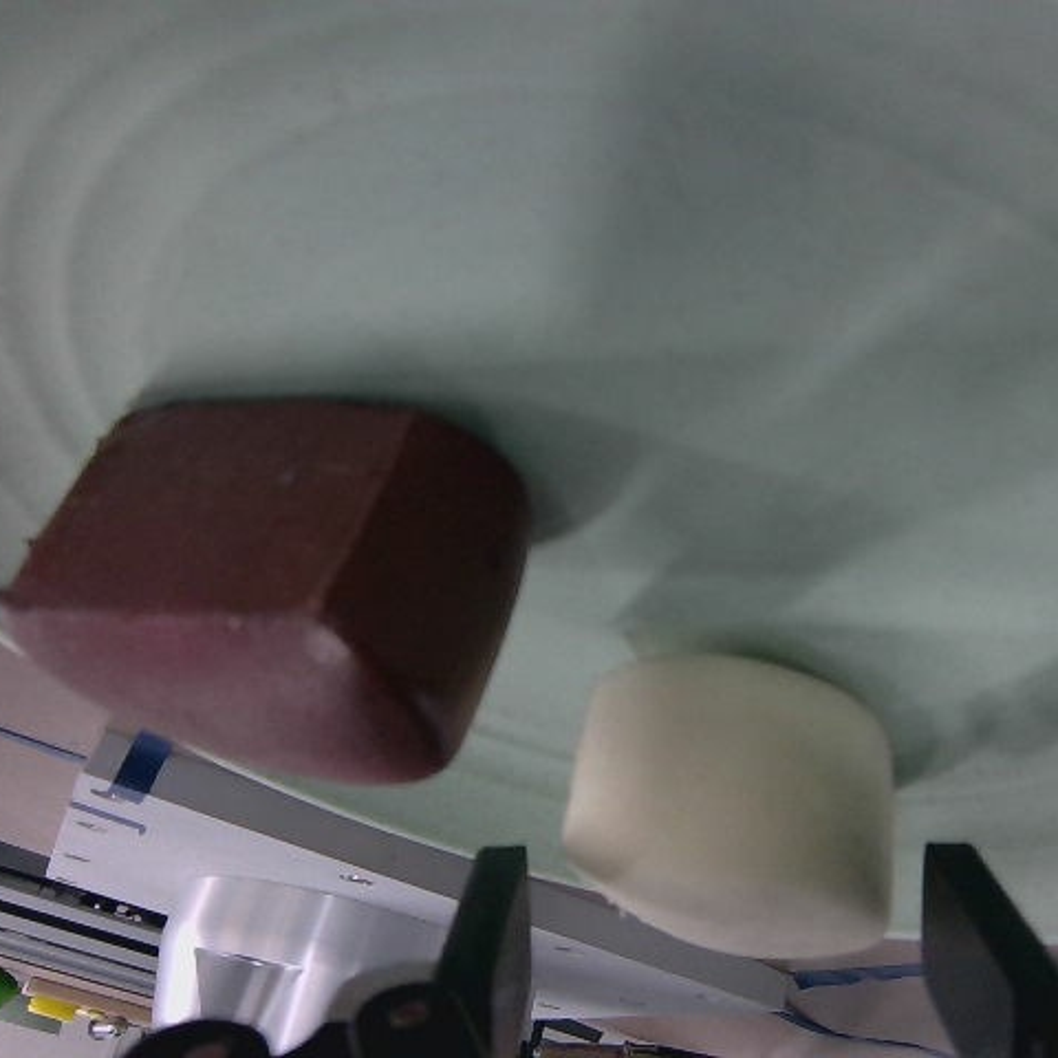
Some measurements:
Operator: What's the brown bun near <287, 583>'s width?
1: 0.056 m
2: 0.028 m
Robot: 1
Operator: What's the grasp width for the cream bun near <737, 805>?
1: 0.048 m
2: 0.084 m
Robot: 1
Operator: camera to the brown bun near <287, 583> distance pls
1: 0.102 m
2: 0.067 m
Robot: 1
